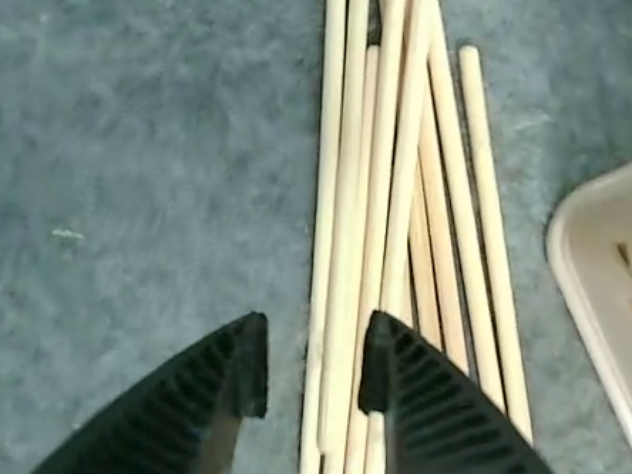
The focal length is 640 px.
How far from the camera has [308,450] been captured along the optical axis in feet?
0.601

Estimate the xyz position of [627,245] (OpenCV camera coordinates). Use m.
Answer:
(0.076, 0.002, 0.158)

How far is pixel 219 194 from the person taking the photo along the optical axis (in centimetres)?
18.0

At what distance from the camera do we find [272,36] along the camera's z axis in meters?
0.180

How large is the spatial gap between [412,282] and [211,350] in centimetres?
8.8

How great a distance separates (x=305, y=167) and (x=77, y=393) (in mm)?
88

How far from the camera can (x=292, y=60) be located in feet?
0.593

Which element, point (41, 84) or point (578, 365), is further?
point (578, 365)

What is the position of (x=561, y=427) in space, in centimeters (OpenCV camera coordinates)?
(7.3, 5.6, 19.4)

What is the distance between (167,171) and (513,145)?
3.96 inches

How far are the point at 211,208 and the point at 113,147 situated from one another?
0.032 metres

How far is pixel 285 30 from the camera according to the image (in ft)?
0.592

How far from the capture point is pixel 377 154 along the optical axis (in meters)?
0.181

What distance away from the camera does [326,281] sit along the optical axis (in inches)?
7.17

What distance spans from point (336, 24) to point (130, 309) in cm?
9.8

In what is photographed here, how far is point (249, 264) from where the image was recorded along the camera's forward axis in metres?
0.181

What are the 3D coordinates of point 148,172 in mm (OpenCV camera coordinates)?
(-46, -18, 177)

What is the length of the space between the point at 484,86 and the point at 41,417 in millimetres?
156

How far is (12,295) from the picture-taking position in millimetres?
174
